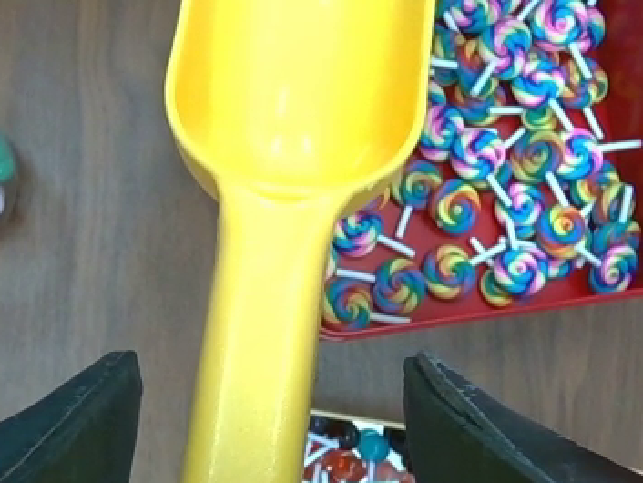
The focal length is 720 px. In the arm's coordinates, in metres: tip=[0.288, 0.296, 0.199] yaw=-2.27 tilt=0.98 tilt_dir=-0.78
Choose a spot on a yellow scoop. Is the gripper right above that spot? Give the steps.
Yellow scoop: at (299, 61)
Going straight down, the gripper lands at: (268, 367)
Gap right in the picture ≈ 0.009 m
Gap up in the picture ≈ 0.073 m
Picture right, in the arm's axes = (cos(yaw), sin(yaw)) = (cos(-2.27), sin(-2.27)) = (-0.644, -0.765)
Picture up, in the arm's axes = (-sin(yaw), cos(yaw)) = (0.765, -0.644)
Move = gap right × picture right + gap up × picture up = 0.009 × (-0.644, -0.765) + 0.073 × (0.765, -0.644) = (0.050, -0.054) m
New position = tip + move = (0.288, 0.296) + (0.050, -0.054) = (0.338, 0.242) m
Distance to move = √(0.050² + (-0.054)²) = 0.074 m
Lined up (within 0.02 m)? 0.074 ≥ 0.02, so no
